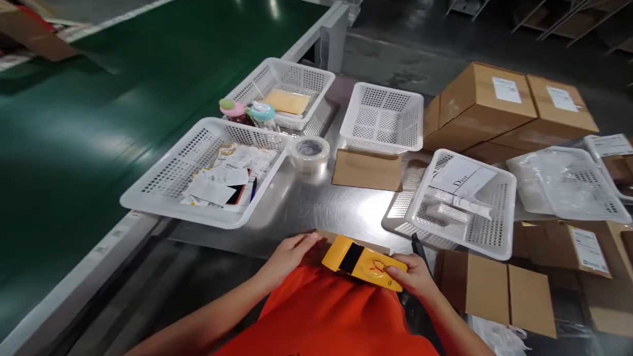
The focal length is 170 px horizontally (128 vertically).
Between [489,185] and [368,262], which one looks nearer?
[368,262]

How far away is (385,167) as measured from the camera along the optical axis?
2.066ft

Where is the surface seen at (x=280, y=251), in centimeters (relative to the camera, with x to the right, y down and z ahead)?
(-5.8, 16.1, 28.2)

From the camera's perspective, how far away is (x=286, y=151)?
0.540 m

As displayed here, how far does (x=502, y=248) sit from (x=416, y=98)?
774 millimetres

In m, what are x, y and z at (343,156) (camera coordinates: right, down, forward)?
(0.109, -0.114, 0.651)

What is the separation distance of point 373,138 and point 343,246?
0.608 metres

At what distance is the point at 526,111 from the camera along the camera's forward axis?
374mm

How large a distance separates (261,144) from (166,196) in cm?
34.9

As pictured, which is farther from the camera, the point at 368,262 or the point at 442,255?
the point at 442,255

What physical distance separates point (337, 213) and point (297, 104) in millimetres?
716

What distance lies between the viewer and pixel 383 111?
74.5 centimetres

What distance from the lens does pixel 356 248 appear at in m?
0.291

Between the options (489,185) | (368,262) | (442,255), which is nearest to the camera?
(368,262)

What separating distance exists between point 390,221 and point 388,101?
0.693 metres

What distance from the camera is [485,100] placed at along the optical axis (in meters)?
0.388

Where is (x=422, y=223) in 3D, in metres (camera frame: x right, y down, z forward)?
(0.377, 0.215, 0.539)

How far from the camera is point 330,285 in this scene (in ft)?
0.966

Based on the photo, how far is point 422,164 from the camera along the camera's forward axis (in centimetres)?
66.4

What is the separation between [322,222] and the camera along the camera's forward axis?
0.560 metres

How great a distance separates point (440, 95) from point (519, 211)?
2.344ft

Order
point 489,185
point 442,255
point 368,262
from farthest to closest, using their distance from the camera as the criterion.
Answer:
point 489,185 → point 442,255 → point 368,262
